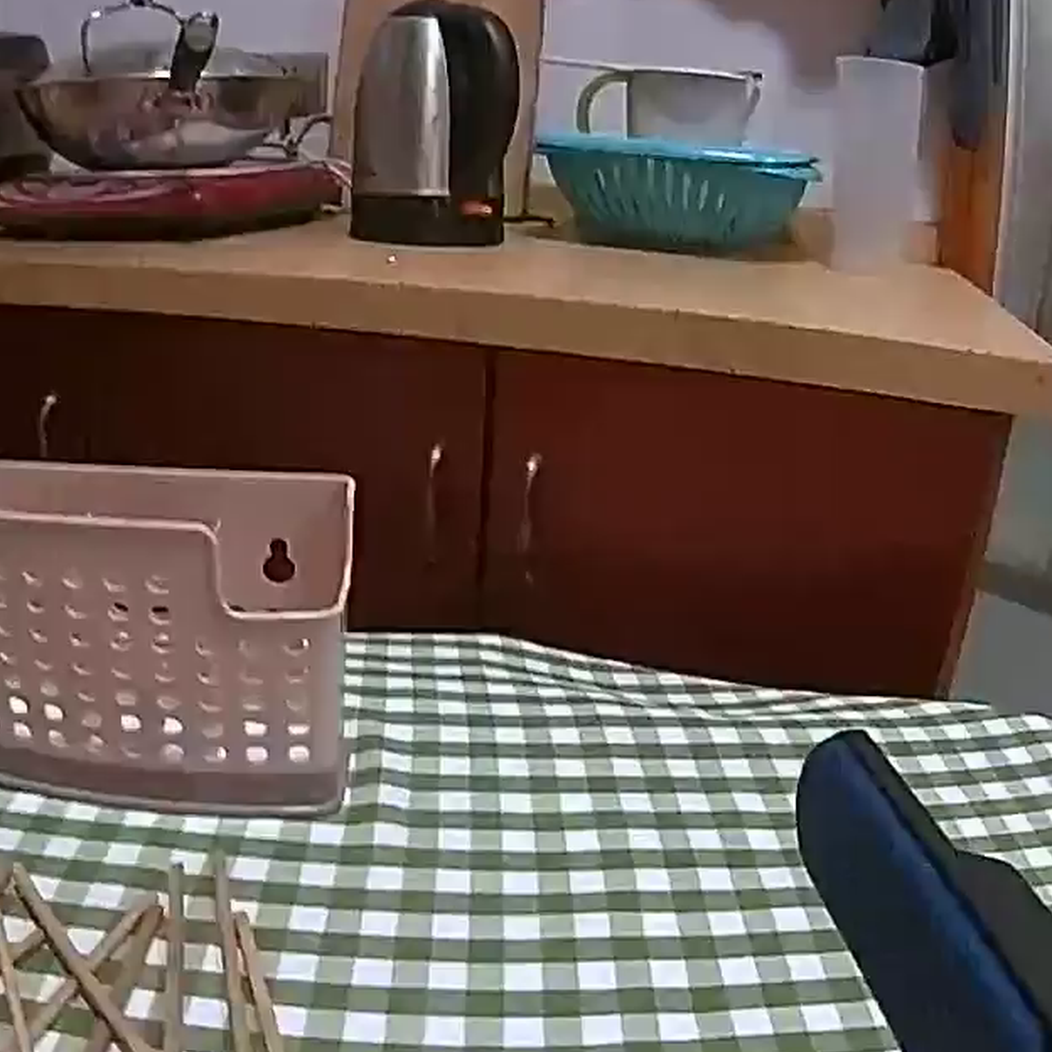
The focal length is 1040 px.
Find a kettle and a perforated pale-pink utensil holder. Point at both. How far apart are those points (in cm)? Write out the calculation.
Kettle: pixel (434, 88), depth ≈ 89.8 cm
Perforated pale-pink utensil holder: pixel (144, 627), depth ≈ 42.6 cm
Difference across the image ≈ 43.9 cm
Depth difference = 89.8 - 42.6 = 47.2 cm
Distance = √(difference across the image² + depth difference²) = √(43.9² + 47.2²) = 64.5 cm
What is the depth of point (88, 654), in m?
0.433
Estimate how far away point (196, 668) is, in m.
0.432
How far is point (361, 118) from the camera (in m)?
0.951
